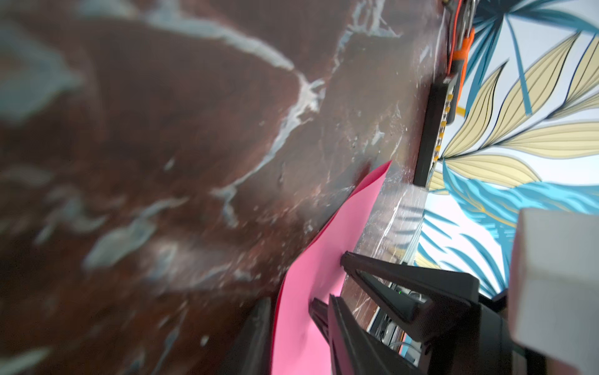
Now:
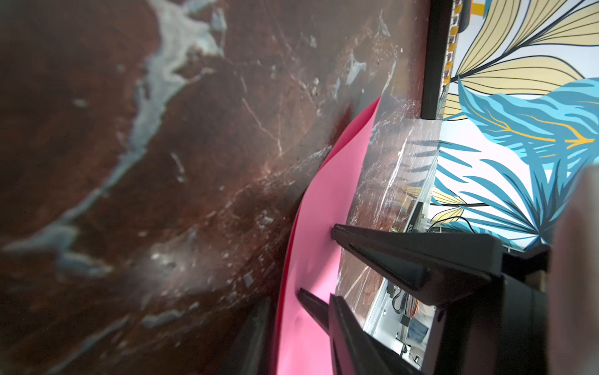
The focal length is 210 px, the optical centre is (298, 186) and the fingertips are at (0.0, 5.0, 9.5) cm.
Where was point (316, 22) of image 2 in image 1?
[363, 102]
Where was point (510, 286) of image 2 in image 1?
[485, 312]
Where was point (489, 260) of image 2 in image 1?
[470, 290]
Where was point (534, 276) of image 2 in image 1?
[502, 312]
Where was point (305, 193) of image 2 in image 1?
[333, 216]
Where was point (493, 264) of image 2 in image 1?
[472, 294]
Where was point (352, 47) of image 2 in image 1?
[378, 120]
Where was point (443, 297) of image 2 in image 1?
[430, 330]
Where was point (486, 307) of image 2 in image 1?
[466, 336]
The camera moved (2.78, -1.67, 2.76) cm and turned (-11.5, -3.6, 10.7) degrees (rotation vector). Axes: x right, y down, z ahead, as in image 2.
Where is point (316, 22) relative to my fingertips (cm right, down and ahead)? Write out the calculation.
Match in image 1: (363, 102)
Lens distortion: small
Corrected for the turn = (363, 102) rotated by (11.5, 3.6, -10.7) degrees = (363, 32)
Disparity in x = 363 - 316 = 47 px
Pixels from centre = 363 - 298 = 65 px
Depth = (focal length × move right - pixels from centre × move ahead) / disparity = (210 × 2.78 - 65 × 2.76) / 47 = (583.8 - 179.4) / 47 = 404.4 / 47 = 8.6 cm
Right of the camera ≈ 0.7 cm
Down from the camera ≈ -6.3 cm
From the fingertips = (right, down, depth) - fingertips = (0.7, -6.3, 8.6) - (0.0, 5.0, 9.5) = (0.7, -11.3, -0.9) cm
Would the fingertips close on that exact spot? no
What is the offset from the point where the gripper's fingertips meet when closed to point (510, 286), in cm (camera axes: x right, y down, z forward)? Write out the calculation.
Match in image 1: (485, 312)
Lens distortion: small
Corrected for the turn = (485, 312) rotated by (11.5, 3.6, -10.7) degrees = (510, 230)
Disparity in y = 230 - 286 = -56 px
Pixels from centre = 230 - 186 = 44 px
Depth = (focal length × move down - pixels from centre × move ahead) / disparity = (210 × (-1.67) - 44 × 2.76) / (-56) = (-350.7 - 121.44) / (-56) = -472.14 / (-56) = 8.4 cm
Right of the camera ≈ 8.5 cm
Down from the camera ≈ 3.8 cm
From the fingertips = (right, down, depth) - fingertips = (8.5, 3.8, 8.4) - (0.0, 5.0, 9.5) = (8.5, -1.2, -1.1) cm
Would the fingertips close on that exact spot? no
